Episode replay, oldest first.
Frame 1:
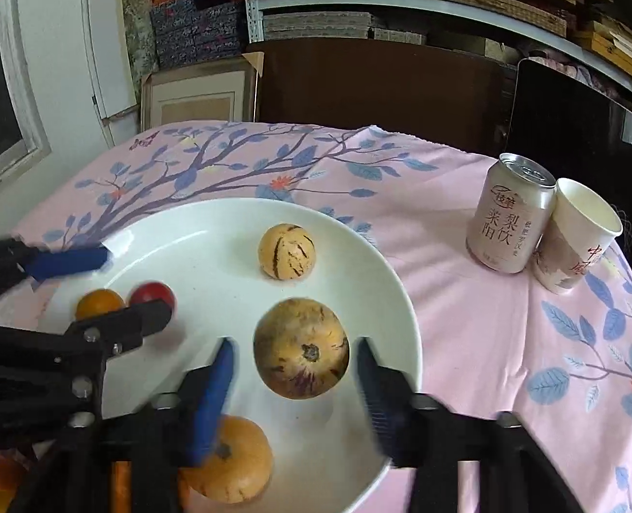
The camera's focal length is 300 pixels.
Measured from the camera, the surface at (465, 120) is 80.2 cm away.
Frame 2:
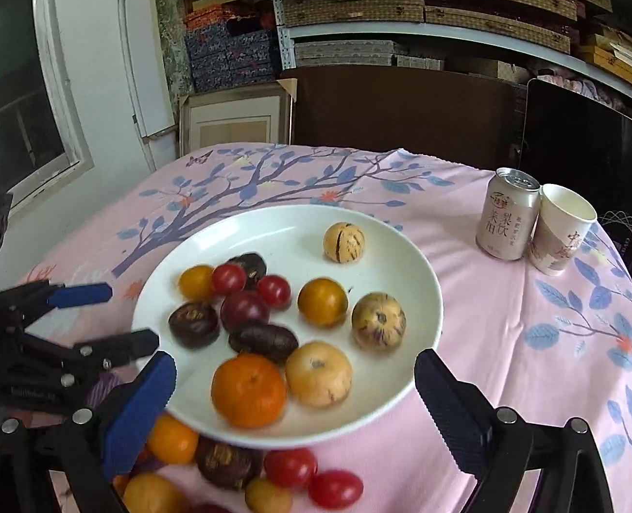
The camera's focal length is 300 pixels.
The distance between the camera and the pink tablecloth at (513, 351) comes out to 20.1 cm.
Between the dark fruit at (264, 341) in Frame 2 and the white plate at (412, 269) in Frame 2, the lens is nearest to the dark fruit.
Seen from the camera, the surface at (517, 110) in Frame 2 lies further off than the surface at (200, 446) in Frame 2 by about 59.7 cm.
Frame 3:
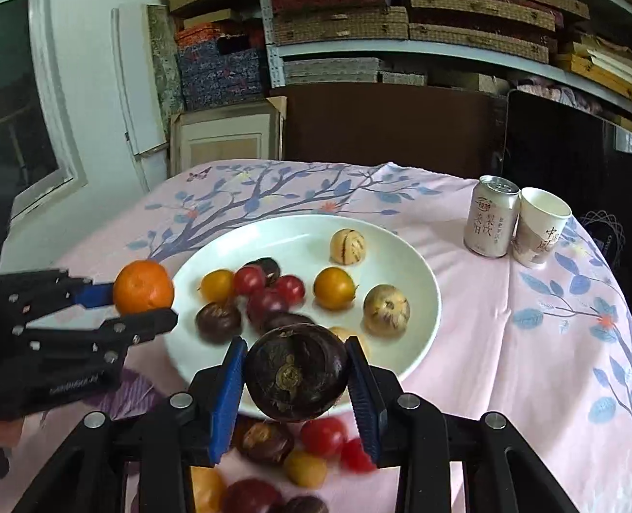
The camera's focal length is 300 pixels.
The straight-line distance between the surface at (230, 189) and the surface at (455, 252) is 40.4 cm.
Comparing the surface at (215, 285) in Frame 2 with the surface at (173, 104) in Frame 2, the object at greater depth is the surface at (173, 104) in Frame 2.
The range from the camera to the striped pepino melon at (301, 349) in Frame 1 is 9.6 cm.
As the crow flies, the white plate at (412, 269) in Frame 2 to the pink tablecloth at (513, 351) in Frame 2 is 11.9 cm.
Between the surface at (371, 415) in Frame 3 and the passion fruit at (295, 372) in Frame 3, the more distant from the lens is the passion fruit at (295, 372) in Frame 3.
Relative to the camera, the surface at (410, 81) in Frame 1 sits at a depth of 80.2 cm.
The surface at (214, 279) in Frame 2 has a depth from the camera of 23.5 cm.
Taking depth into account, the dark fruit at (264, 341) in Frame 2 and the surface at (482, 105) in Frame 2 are 103.2 cm apart.
